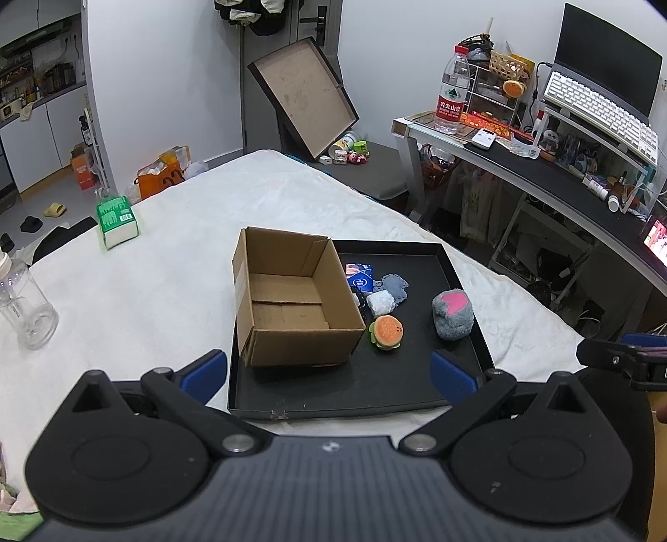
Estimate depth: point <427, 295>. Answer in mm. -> 534 millimeters
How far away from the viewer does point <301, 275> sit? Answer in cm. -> 51.8 centimeters
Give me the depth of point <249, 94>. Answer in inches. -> 60.0 inches
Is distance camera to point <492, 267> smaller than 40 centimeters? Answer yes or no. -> no
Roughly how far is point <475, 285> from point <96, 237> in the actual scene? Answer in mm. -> 871 millimeters
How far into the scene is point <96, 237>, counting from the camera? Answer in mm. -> 610 millimeters
